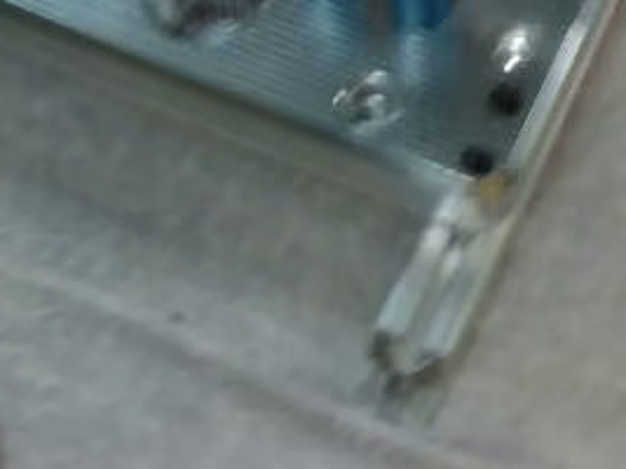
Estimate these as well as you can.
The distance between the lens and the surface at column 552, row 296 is 47 cm.
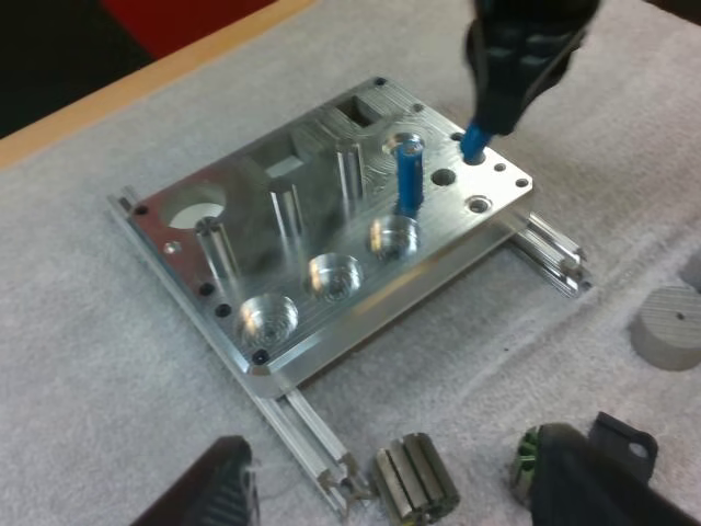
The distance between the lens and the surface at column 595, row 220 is 52 cm.
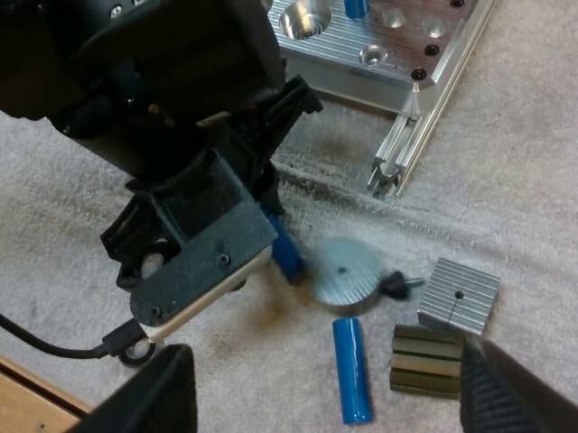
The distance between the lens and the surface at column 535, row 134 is 40 cm.
